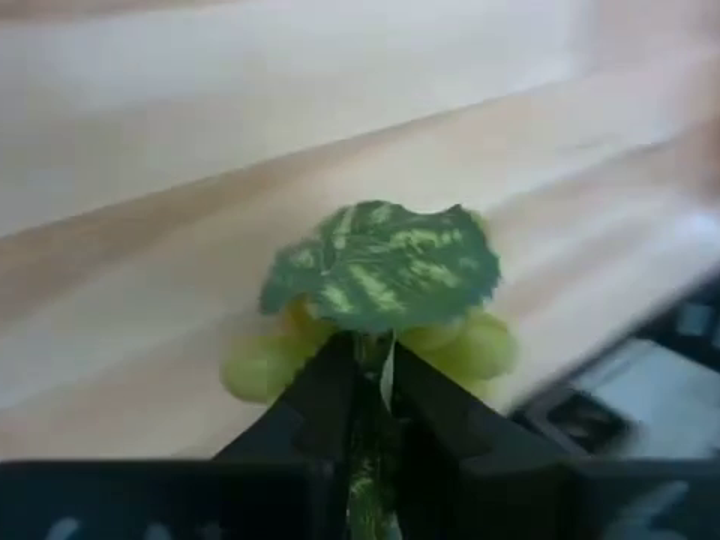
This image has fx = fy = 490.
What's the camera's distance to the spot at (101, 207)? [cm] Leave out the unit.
13.3
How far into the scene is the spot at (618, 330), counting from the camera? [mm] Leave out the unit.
368
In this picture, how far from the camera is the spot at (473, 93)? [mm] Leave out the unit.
195
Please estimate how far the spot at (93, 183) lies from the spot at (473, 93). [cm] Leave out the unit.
14.3
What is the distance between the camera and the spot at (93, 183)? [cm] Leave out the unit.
12.9
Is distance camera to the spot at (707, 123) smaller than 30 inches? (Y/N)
Y
